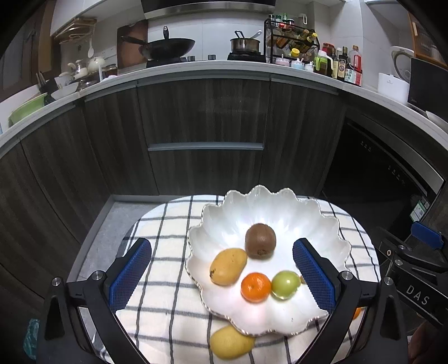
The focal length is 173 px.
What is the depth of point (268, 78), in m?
0.595
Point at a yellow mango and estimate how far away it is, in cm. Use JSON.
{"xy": [228, 266], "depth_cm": 25.2}
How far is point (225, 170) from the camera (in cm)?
89.7
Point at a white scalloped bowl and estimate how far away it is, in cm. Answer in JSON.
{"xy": [280, 210], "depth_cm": 35.5}
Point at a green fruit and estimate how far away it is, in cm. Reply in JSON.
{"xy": [286, 284], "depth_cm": 21.6}
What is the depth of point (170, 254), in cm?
30.9
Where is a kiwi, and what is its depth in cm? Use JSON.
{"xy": [260, 241], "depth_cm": 27.5}
